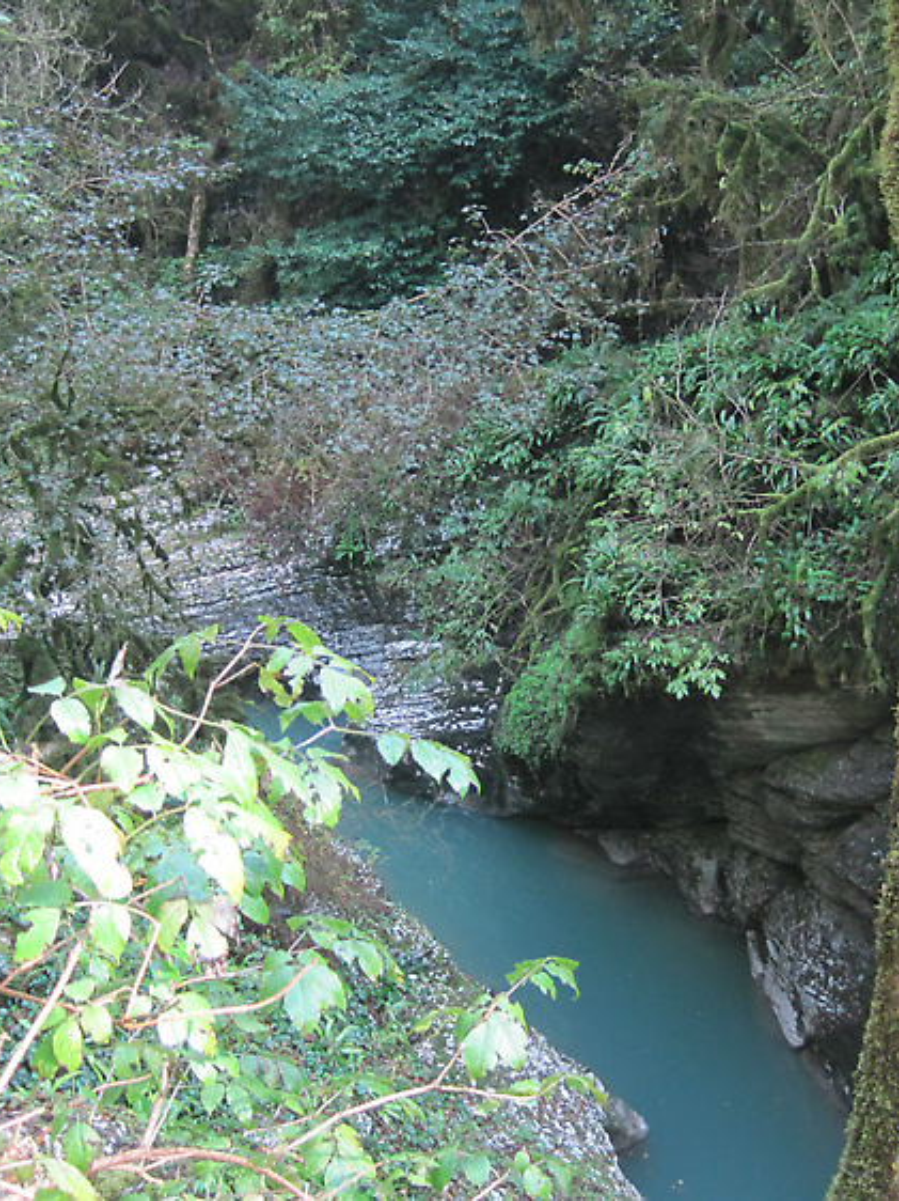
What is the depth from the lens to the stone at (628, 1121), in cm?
644.5
